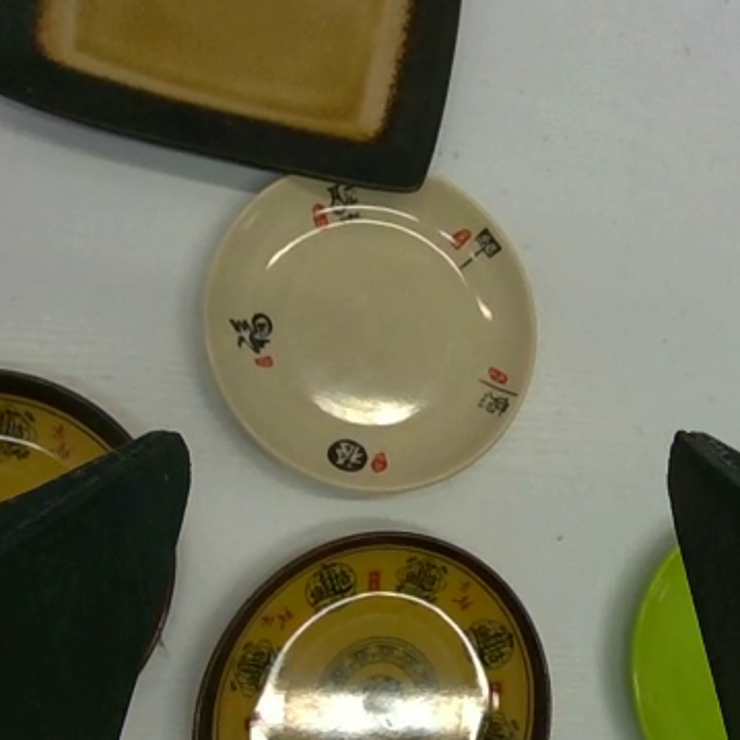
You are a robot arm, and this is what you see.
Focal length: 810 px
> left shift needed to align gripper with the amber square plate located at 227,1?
Yep.
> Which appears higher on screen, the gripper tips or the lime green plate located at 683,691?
The gripper tips.
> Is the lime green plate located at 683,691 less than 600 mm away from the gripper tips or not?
Yep.
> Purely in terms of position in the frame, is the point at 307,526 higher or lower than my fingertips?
Lower.
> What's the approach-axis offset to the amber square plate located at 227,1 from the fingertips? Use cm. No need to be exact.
28
